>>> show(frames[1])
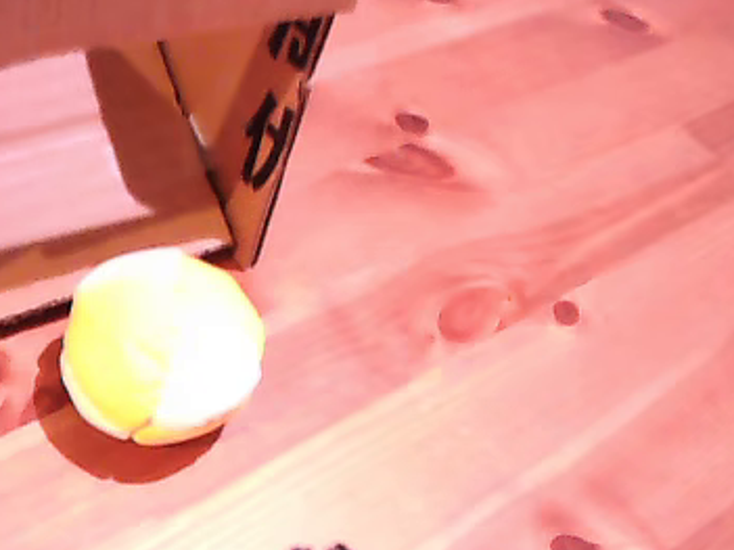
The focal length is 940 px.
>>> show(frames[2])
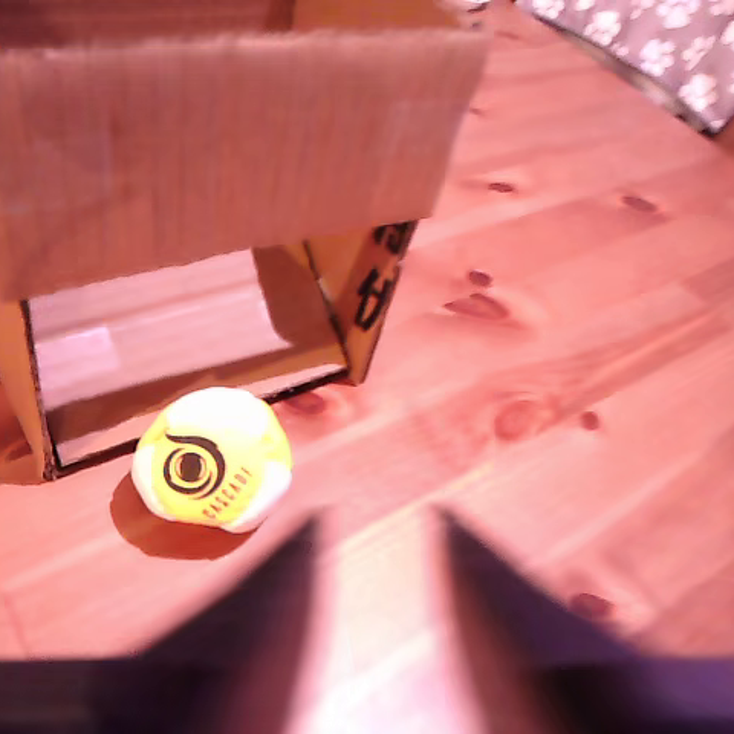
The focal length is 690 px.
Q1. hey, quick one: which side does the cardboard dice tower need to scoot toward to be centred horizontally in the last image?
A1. Right

